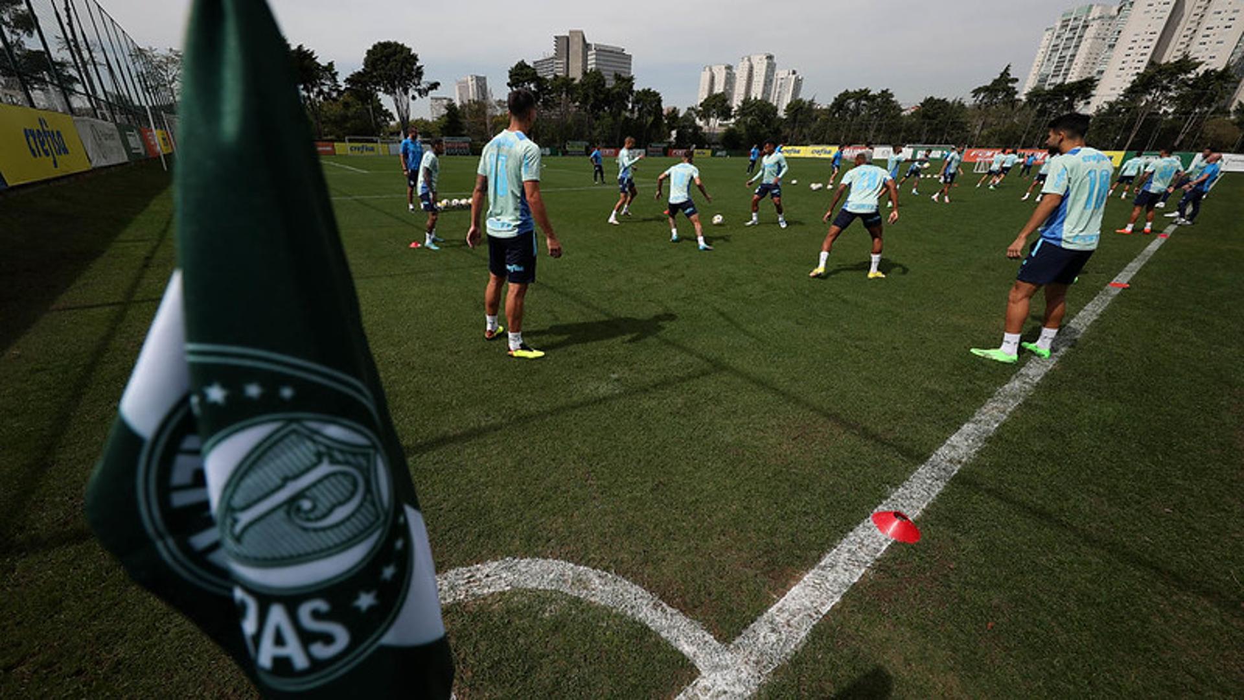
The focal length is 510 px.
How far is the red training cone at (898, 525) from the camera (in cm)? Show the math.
Opposite edges: (870, 517), (920, 534)
Physical size ≈ 30.2 cm
Size in the image = √((920 - 870)² + (534 - 517)²) = 53 px
Distance from the camera = focal length × physical size / size in the image = 510 × 30.2 / 53 = 290.6 cm
